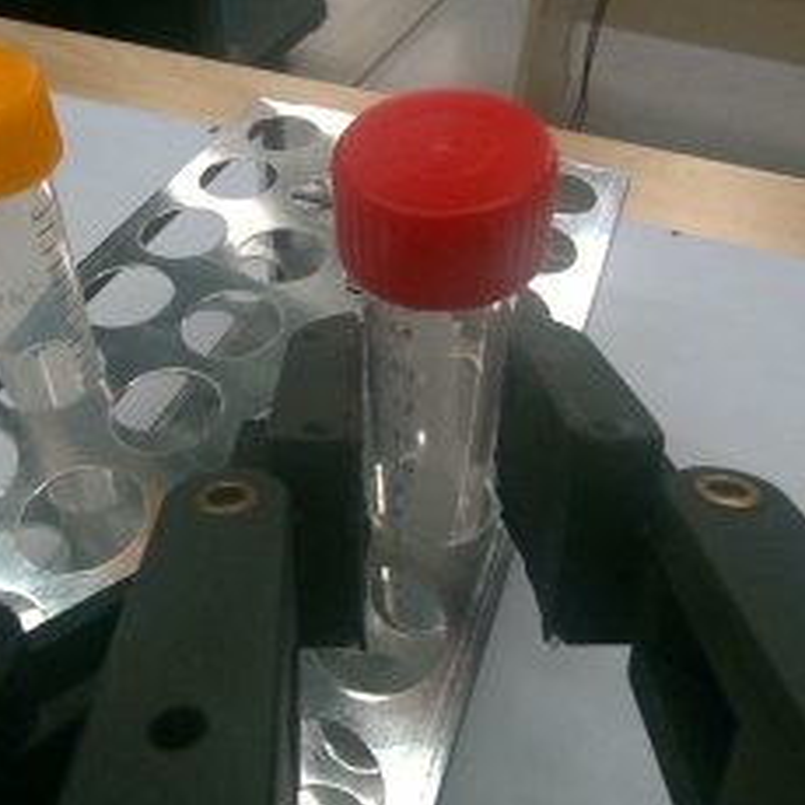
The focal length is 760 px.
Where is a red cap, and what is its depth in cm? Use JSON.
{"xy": [442, 159], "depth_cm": 6.2}
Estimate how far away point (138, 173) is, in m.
0.313
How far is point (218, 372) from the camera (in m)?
0.125
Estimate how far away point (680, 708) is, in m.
0.071
